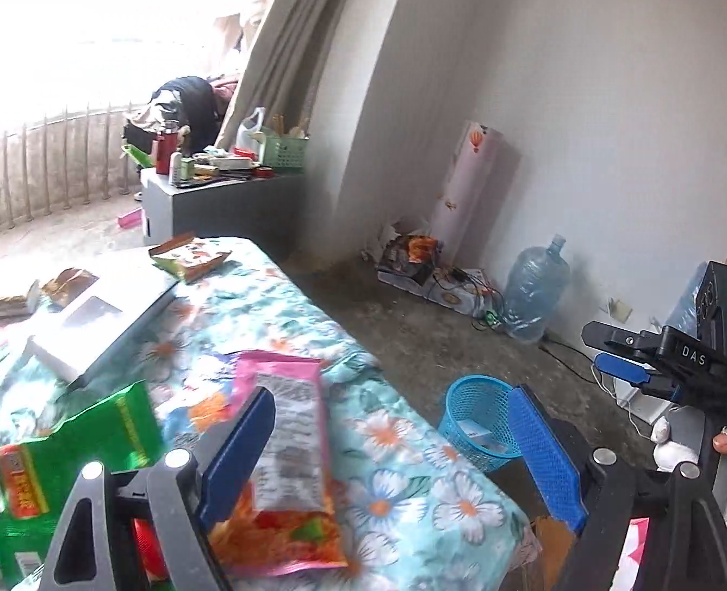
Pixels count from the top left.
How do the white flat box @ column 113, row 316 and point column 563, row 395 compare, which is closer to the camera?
The white flat box @ column 113, row 316

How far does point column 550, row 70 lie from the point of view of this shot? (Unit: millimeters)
1123 mm

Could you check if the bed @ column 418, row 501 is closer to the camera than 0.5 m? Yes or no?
Yes

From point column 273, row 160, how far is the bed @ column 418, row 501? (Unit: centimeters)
125 cm

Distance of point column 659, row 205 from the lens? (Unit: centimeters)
100 cm

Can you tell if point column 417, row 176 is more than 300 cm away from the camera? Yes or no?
No

